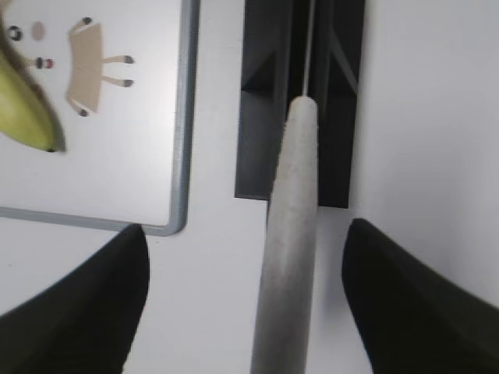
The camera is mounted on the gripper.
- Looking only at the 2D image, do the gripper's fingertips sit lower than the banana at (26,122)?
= yes
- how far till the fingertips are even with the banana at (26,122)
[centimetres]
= 14.4
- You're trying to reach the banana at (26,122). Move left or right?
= left
